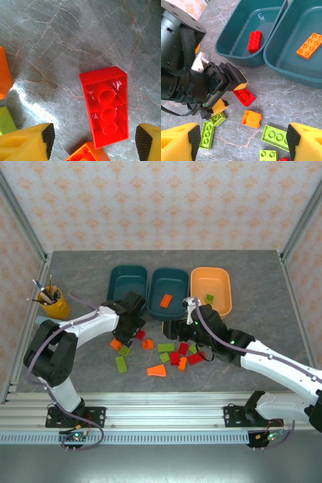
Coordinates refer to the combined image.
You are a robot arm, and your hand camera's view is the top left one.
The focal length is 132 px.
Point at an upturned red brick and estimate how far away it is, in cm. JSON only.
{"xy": [105, 107], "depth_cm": 10.0}
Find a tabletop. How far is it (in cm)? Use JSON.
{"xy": [54, 40], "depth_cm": 9.3}
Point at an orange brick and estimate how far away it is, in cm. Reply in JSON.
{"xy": [86, 153], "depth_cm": 12.8}
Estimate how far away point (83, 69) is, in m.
0.106
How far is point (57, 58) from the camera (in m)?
0.098
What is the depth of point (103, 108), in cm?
10.0
